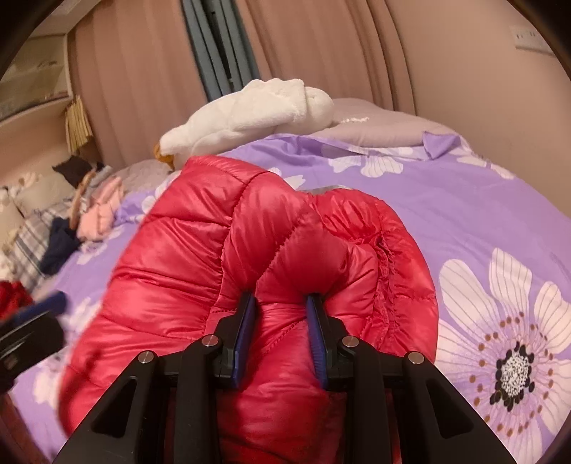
pixel of the red puffer jacket = (200,257)
white plush goose position in the image = (249,118)
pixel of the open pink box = not visible
